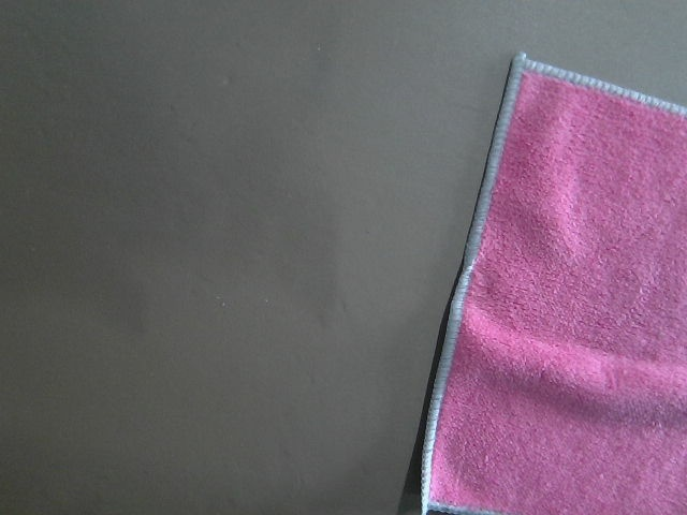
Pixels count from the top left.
Along the viewing direction, how far away is the spot at column 31, row 68? Roughly is fine.
23cm

Compute the depth of the spot at column 368, row 497 in camera coordinates. Roughly is fine.
26cm

What's the camera's distance to the spot at column 590, row 421? Roughly is fine.
27cm

Tell me how far into the scene the spot at column 304, row 34 sits, measured from the camera. Roughly is fine.
24cm

How far is the spot at column 590, row 421 to the spot at column 436, row 93? Roughly is fine.
19cm

What's the range from the camera to the spot at column 321, row 312? Roughly is fine.
25cm

Quick one: depth of the spot at column 71, row 444? Roughly is fine.
24cm

